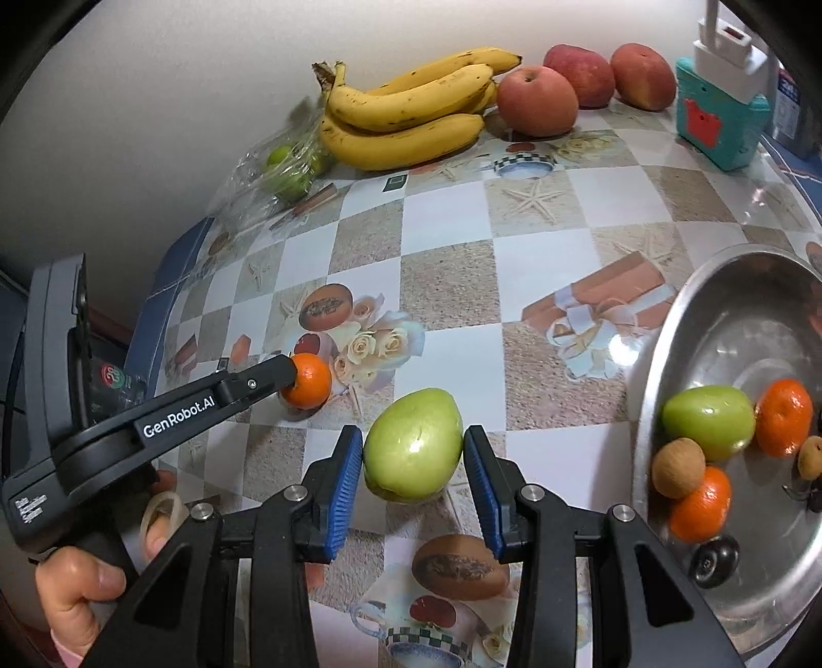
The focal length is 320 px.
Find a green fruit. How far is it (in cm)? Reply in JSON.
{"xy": [412, 448], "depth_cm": 10.8}
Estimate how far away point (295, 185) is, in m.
0.302
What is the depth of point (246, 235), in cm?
35.5
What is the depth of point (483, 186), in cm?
21.6
